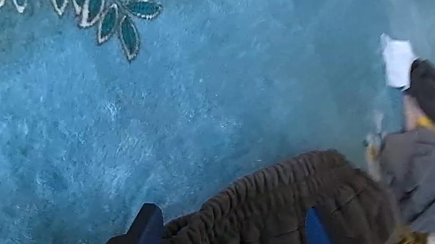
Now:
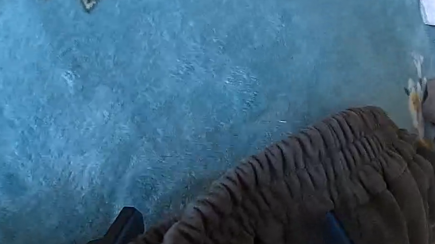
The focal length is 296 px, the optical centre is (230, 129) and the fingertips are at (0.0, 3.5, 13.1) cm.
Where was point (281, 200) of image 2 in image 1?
[261, 210]
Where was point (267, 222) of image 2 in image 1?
[249, 226]
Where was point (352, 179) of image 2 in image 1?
[312, 202]
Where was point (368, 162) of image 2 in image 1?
[324, 190]
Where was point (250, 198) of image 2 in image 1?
[240, 205]
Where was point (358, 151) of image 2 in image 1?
[317, 181]
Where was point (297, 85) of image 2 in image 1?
[272, 134]
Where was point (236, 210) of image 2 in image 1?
[231, 212]
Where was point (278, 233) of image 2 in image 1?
[257, 236]
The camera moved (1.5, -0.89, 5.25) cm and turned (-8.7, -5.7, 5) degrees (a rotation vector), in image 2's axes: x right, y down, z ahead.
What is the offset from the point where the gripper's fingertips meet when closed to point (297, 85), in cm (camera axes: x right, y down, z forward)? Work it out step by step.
Same point in image 1: (272, 134)
Lens distortion: small
Corrected for the turn = (272, 134) rotated by (8.7, 5.7, -5) degrees = (301, 83)
Shift in x = 301 - 297 = 4 px, too small to triangulate
Estimated depth ≈ 18.3 cm
Right of the camera = (x - centre x) · depth / focal length = (297 - 230) · 18.3 / 296 = 4.1 cm
Down from the camera = (y - centre y) · depth / focal length = (85 - 129) · 18.3 / 296 = -2.7 cm
Offset = (right, down, depth) - fingertips = (4.1, -2.7, 18.3) - (0.0, 3.5, 13.1) = (4.1, -6.2, 5.2) cm
Between the fingers? no
